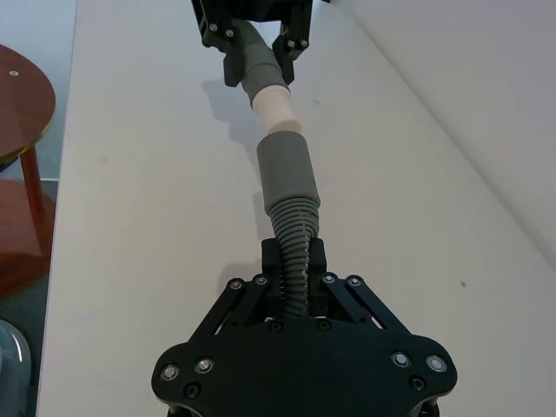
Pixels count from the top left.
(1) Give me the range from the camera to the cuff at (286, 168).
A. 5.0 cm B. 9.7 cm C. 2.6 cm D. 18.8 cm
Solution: D
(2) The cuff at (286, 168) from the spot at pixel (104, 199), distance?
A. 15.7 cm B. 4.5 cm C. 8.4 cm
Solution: A
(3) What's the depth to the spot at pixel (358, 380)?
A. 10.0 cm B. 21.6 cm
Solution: A
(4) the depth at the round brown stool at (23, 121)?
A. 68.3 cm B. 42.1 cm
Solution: A
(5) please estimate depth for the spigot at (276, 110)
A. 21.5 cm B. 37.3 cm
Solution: A
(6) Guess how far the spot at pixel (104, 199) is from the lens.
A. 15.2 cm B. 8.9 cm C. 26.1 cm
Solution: C
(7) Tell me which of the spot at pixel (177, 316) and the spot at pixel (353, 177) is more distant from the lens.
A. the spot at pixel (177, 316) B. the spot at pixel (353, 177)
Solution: B
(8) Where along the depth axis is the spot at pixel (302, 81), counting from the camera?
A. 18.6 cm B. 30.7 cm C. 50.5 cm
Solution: C
